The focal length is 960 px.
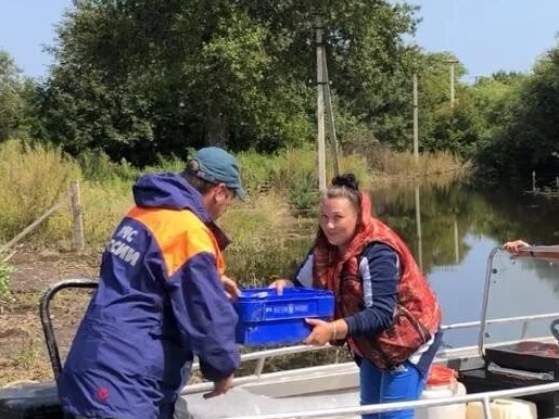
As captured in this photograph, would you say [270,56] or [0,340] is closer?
[0,340]

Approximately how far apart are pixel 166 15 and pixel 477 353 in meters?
22.6

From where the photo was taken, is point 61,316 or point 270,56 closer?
point 61,316

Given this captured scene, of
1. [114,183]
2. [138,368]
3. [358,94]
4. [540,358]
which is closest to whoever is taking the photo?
[138,368]

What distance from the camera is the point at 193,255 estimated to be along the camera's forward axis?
356 cm

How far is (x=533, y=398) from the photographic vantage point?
5867 millimetres

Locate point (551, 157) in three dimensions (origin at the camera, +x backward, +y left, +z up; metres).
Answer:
(-40.22, -11.59, 2.23)

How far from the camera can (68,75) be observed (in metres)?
35.9

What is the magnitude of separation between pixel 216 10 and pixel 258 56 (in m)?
1.96

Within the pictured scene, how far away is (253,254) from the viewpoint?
17.2 meters

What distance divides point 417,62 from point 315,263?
984 inches

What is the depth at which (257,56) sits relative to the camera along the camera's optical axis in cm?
2574

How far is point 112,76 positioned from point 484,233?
46.3ft

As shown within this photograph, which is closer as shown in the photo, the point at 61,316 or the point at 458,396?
the point at 458,396

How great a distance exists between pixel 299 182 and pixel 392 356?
2429 cm

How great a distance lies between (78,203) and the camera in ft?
53.7

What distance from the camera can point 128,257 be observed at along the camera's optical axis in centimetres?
363

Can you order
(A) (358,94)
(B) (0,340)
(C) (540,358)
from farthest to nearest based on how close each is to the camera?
(A) (358,94) > (B) (0,340) > (C) (540,358)

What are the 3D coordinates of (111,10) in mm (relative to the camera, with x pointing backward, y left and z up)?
(-28810, 4719, 5650)

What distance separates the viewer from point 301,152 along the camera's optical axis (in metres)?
32.7

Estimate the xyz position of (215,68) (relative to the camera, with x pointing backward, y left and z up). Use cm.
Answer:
(-2640, 165, 372)

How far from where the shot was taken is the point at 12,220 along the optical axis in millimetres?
17017

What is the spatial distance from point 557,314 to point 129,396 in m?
3.94
